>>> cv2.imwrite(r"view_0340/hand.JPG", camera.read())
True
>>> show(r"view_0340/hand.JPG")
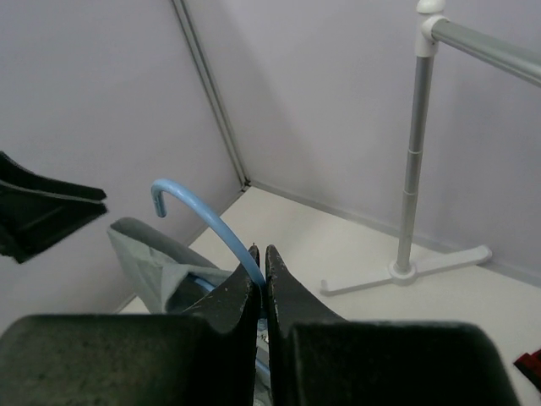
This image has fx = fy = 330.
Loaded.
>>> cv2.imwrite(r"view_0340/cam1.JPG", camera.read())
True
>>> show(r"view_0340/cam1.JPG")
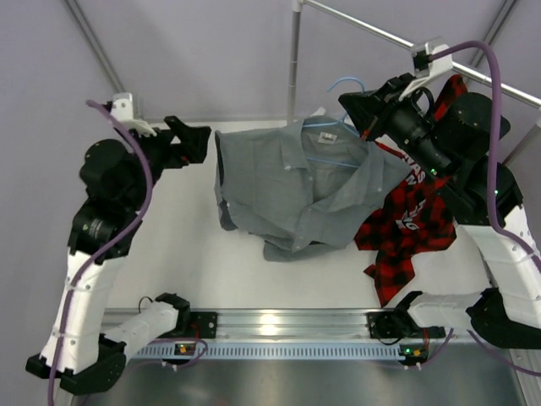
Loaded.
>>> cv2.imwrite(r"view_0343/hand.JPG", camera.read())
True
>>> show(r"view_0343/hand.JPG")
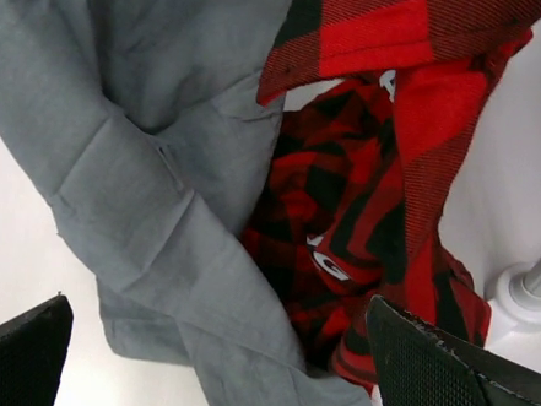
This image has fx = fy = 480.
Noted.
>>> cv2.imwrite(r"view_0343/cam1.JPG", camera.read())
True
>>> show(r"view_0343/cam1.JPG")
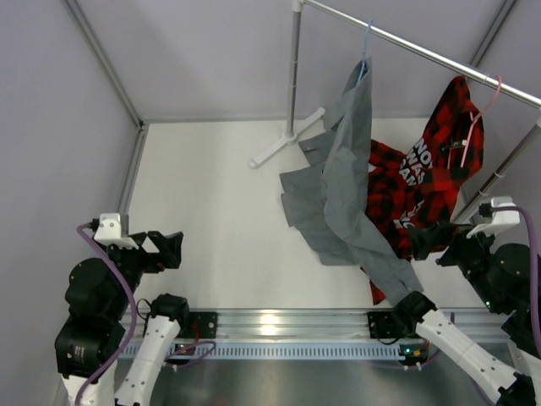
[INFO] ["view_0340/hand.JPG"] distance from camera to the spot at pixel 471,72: 511 mm
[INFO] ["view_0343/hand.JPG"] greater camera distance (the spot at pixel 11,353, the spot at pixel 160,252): the spot at pixel 160,252
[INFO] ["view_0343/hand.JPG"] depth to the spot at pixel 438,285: 191 mm
